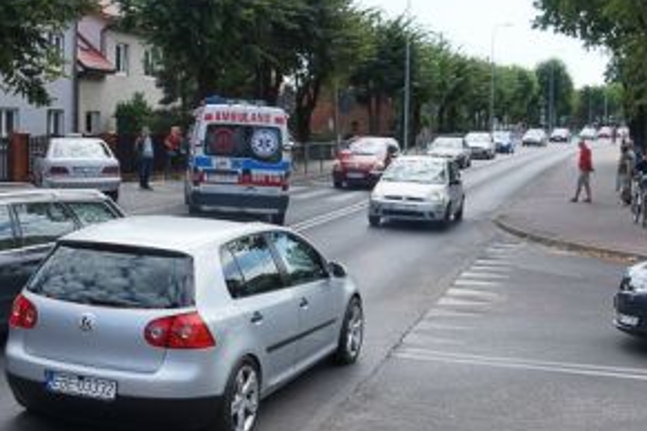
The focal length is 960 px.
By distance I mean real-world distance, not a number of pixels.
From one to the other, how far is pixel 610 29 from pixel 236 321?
35.1 m

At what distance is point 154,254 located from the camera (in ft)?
21.4

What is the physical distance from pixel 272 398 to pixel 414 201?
1343 centimetres

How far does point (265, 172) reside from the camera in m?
19.4

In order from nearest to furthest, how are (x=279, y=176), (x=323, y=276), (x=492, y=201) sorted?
(x=323, y=276) < (x=279, y=176) < (x=492, y=201)

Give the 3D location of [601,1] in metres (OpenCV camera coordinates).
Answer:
(8.51, -6.62, 29.92)

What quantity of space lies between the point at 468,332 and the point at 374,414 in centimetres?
350

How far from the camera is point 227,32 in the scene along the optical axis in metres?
31.8

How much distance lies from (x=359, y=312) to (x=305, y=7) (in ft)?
96.9

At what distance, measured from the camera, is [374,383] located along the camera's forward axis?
8449 millimetres

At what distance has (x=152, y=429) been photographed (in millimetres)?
6284

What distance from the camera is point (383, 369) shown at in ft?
29.3

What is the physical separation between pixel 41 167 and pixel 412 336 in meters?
15.4

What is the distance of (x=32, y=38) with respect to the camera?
20202 millimetres

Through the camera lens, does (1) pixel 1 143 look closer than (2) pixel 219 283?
No

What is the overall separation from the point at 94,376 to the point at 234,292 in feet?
3.74

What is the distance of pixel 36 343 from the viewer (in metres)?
6.45

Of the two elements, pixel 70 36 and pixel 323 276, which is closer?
pixel 323 276

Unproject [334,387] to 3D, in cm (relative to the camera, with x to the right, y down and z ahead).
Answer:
(8, 146, 826)

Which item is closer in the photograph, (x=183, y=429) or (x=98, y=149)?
(x=183, y=429)

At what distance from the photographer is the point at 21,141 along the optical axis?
27227 millimetres

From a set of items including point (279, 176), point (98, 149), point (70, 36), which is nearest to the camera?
point (279, 176)

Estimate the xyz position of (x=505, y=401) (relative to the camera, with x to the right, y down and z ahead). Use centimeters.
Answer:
(148, 151, 807)
